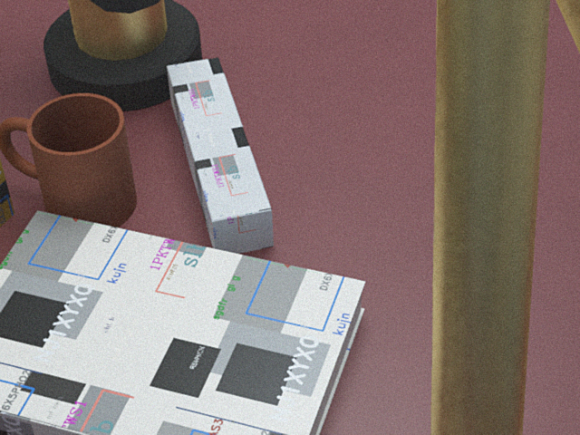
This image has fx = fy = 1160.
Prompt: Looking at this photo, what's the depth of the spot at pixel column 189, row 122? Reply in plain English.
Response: Somewhere near 87.8 cm.

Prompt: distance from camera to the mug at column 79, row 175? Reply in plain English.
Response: The camera is 80.6 cm from the mug at column 79, row 175.

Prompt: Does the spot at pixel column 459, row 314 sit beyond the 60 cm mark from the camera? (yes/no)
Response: no

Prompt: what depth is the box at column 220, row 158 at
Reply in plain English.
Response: Estimated at 84.8 cm.

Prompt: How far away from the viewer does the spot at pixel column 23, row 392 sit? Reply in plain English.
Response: The depth is 71.1 cm.

